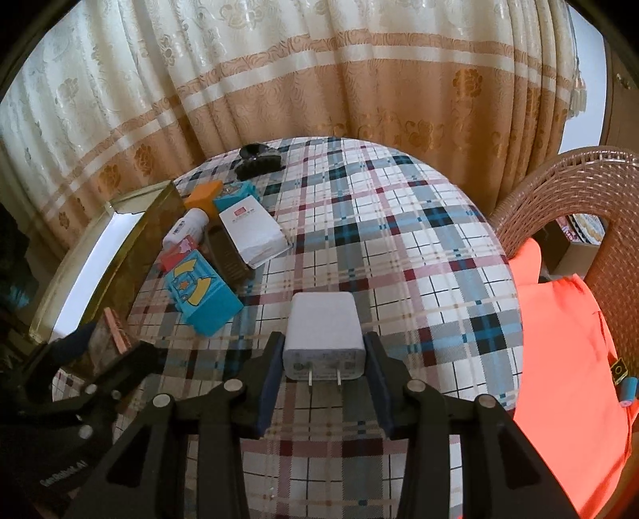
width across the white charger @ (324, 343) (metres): 0.035
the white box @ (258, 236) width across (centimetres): 4.0
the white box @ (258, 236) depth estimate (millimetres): 192
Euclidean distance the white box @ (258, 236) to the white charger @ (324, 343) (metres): 0.119
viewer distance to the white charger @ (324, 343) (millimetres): 104
